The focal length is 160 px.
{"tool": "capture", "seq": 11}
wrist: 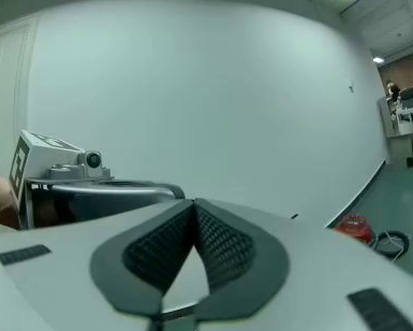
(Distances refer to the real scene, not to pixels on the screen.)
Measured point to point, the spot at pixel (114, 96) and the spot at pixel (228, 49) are 81.8 cm apart.
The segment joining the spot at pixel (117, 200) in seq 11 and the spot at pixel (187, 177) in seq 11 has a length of 80.5 cm.
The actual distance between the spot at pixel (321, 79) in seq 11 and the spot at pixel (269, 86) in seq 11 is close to 73.8 cm.
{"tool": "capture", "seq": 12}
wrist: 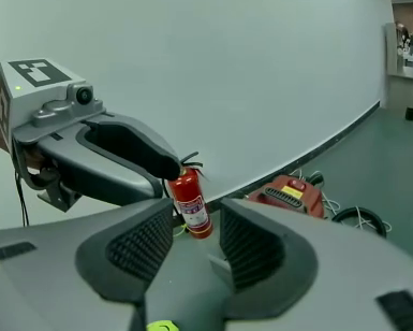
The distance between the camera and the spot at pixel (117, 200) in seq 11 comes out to 10.1 cm.
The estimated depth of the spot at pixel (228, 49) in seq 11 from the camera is 91.9 cm.
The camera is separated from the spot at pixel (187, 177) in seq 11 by 90.3 cm.
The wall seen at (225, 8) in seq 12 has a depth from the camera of 46.2 cm.
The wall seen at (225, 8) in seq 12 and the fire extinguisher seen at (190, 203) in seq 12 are 86.6 cm apart.
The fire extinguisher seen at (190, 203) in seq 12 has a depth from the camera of 73.7 cm.
